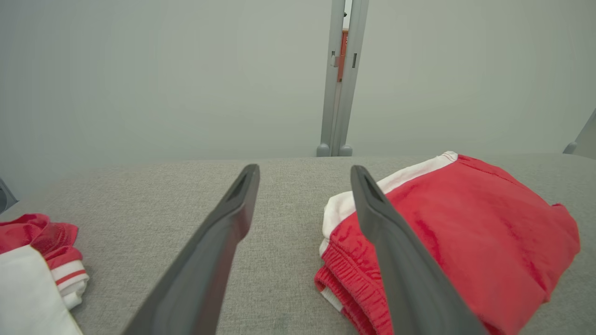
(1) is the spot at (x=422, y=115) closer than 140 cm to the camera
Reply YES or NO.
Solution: YES
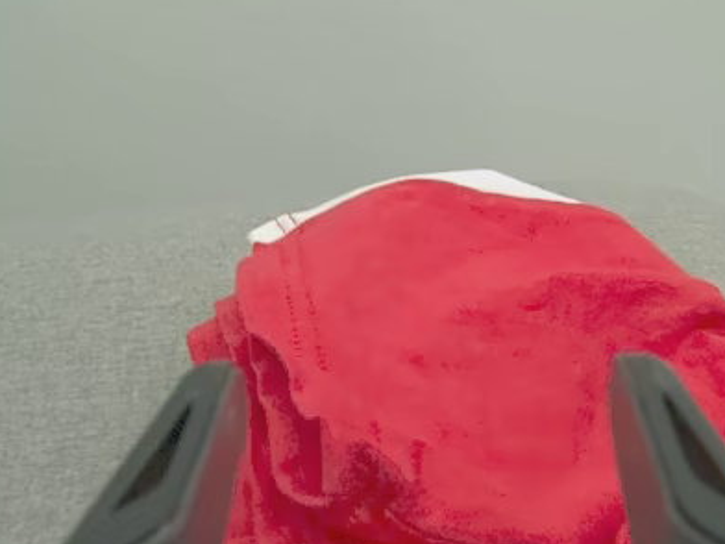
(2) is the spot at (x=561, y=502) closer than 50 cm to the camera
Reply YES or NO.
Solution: YES
